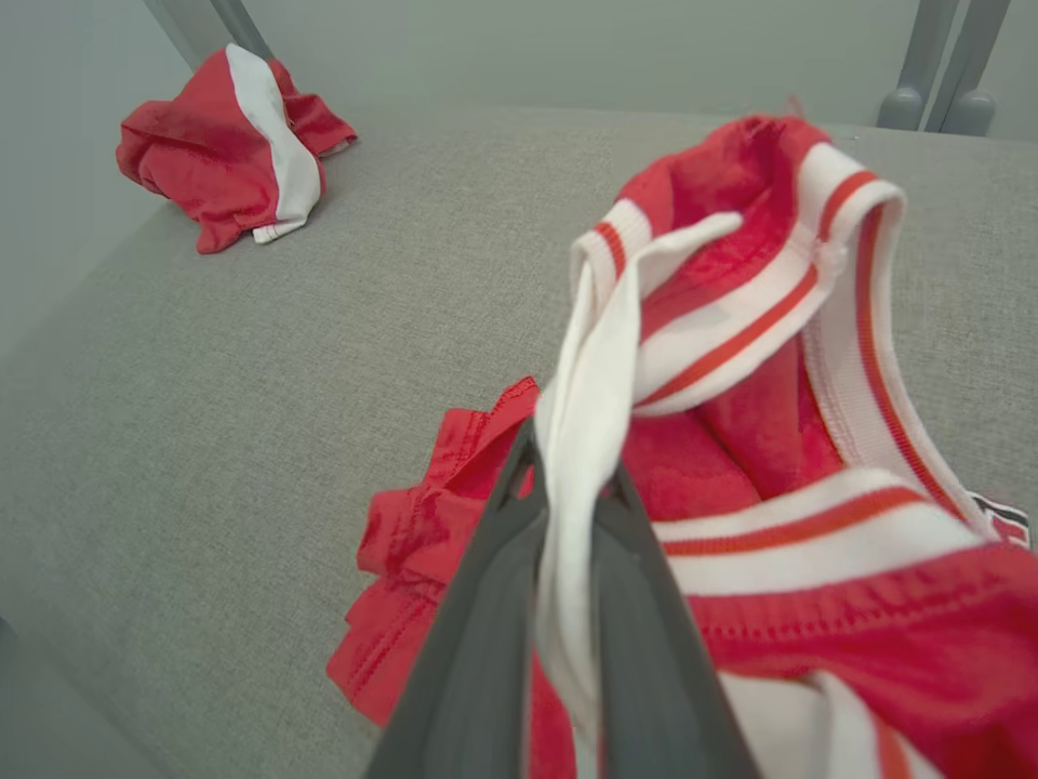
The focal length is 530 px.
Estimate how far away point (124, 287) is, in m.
0.42
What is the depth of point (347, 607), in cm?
23.4
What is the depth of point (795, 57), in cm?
58.5
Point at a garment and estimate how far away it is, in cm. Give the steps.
Location: (224, 144)
Endpoints: (180, 92), (305, 221)
Span in pixels = √((305 − 180)² + (221 − 92)²) = 180 px
Physical span ≈ 13.1 cm
Distance = focal length × physical span / span in pixels = 530 × 13.1 / 180 = 38.6 cm
